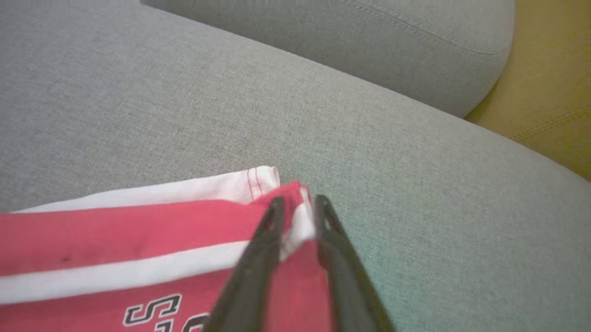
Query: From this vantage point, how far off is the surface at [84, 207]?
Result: 11.5 cm.
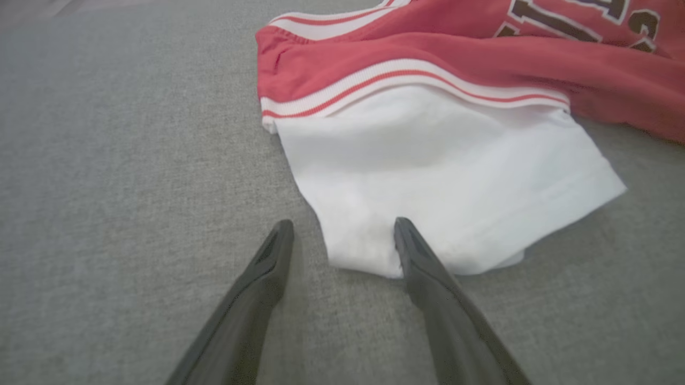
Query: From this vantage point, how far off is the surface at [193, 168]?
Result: 11.4 cm.
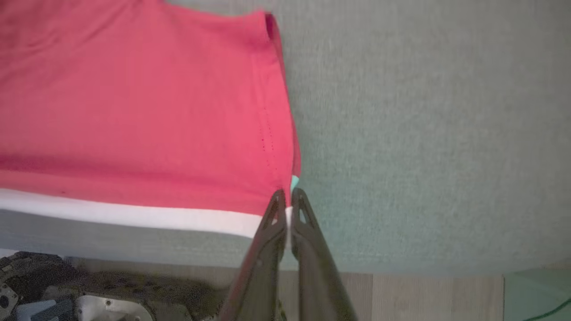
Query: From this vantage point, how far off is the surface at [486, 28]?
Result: 16.2 cm.
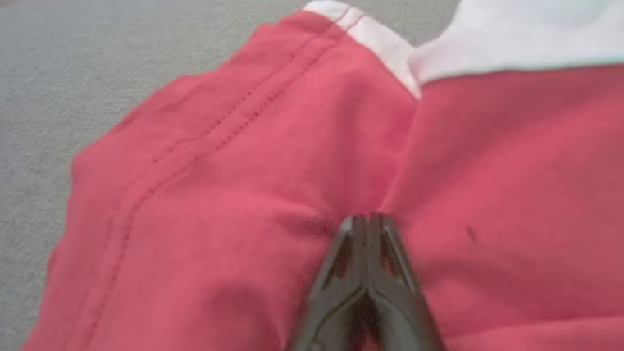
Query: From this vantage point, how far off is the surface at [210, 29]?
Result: 23.5 cm.
